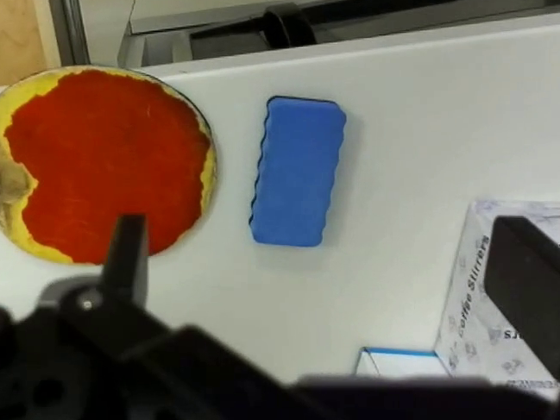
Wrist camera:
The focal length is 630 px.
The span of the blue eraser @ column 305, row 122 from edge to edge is 5.5 cm.
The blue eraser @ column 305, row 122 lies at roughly 43.3 cm from the camera.
